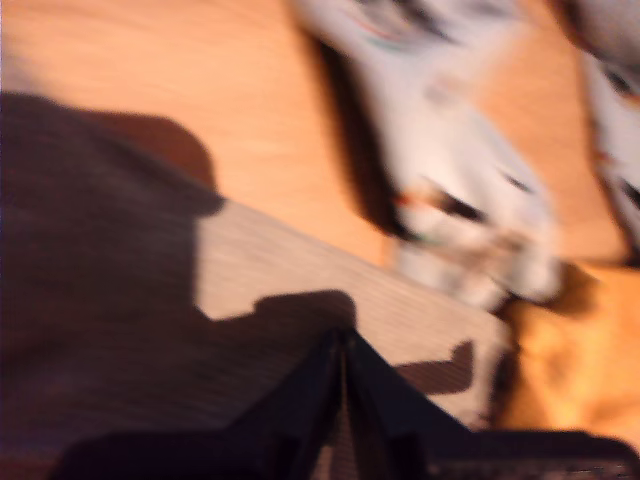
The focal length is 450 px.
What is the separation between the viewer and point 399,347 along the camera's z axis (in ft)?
0.453

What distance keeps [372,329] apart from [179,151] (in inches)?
2.95

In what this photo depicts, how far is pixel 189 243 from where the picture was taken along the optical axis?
4.55 inches

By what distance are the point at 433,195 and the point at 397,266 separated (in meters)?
0.025

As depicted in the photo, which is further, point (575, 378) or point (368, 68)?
point (575, 378)

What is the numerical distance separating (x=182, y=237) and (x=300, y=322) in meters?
0.039

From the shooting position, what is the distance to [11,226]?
101 mm

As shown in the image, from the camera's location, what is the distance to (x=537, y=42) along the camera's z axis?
0.204 meters

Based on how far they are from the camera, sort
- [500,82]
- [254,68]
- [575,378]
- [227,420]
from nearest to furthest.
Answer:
[227,420]
[254,68]
[575,378]
[500,82]

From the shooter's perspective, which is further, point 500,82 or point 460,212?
point 500,82

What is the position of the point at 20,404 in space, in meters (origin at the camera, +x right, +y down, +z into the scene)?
(-0.066, 0.034, 0.098)

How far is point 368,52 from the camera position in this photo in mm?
126

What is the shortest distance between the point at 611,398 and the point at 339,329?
0.113 meters

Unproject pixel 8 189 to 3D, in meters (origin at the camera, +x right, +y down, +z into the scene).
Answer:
(-0.072, -0.013, 0.102)

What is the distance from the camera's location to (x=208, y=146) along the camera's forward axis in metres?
0.128

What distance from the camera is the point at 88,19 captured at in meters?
0.122

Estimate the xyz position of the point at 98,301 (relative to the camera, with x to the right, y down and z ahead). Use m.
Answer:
(-0.053, 0.013, 0.106)

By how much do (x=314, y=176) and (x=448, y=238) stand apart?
0.153 feet

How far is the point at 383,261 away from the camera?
144 mm

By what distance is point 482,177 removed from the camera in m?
0.138

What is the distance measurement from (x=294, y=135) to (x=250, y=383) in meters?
0.073

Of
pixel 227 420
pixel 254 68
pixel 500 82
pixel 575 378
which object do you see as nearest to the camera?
pixel 227 420
